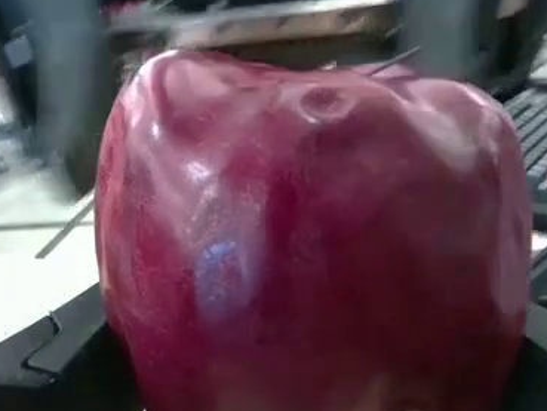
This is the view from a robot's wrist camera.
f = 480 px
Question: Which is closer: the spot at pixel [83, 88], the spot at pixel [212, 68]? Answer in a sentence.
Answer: The spot at pixel [212, 68] is closest.

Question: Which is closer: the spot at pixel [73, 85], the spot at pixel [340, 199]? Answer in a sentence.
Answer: The spot at pixel [340, 199] is closest.

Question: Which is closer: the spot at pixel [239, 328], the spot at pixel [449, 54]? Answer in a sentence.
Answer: The spot at pixel [239, 328] is closest.

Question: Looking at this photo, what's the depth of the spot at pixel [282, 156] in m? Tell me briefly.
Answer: Maybe 0.052 meters.

